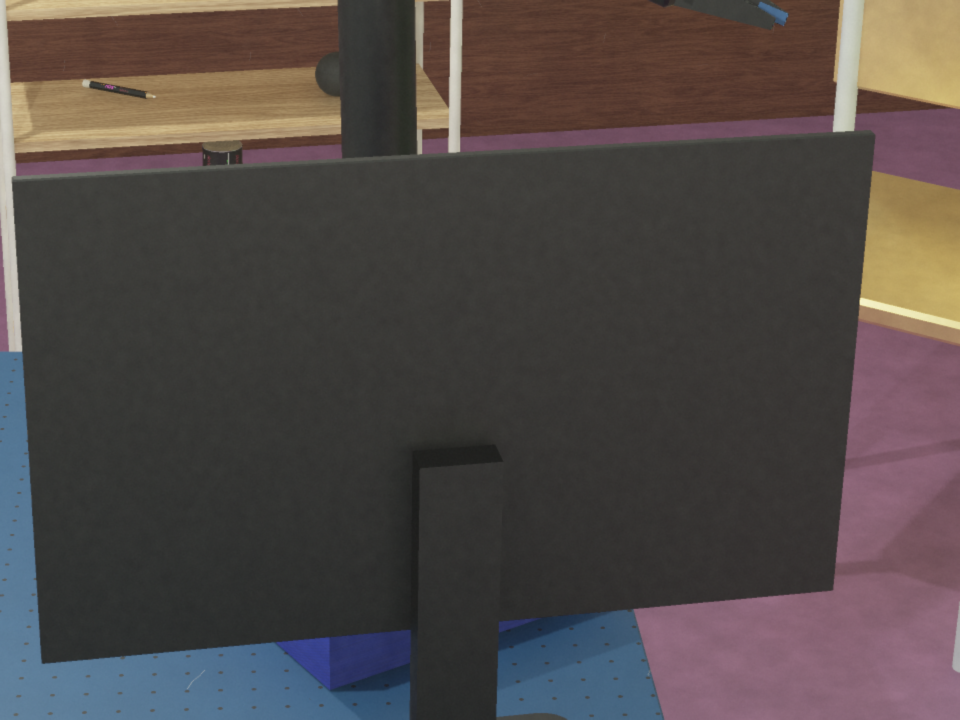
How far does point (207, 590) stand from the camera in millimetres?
1631

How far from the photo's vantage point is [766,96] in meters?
4.906

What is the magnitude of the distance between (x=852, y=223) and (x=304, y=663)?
1.854ft

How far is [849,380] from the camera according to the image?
166.7 cm

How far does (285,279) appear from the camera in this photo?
1.550m

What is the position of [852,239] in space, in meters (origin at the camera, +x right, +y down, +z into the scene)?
(0.242, -0.078, 1.623)

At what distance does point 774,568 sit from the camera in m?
1.718

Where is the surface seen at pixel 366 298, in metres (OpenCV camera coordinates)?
(-0.071, -0.039, 1.567)

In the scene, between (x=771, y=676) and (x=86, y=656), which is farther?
(x=771, y=676)

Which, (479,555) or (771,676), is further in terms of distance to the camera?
(771,676)

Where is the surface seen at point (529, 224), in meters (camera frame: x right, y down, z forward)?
(0.031, -0.085, 1.569)

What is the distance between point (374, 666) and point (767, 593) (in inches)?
12.98

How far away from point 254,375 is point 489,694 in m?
0.283

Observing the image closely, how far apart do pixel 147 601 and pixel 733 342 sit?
1.374ft

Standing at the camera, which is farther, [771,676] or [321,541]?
[771,676]

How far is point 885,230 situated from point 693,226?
161.1 cm

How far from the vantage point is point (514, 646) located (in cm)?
193.5

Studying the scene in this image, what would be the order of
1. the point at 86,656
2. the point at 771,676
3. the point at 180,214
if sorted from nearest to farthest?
1. the point at 180,214
2. the point at 86,656
3. the point at 771,676

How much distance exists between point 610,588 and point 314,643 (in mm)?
283

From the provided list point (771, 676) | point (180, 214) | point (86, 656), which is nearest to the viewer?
point (180, 214)

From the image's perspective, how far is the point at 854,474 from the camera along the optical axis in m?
3.548

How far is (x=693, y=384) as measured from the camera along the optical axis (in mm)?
1643

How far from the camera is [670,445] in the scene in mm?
1659
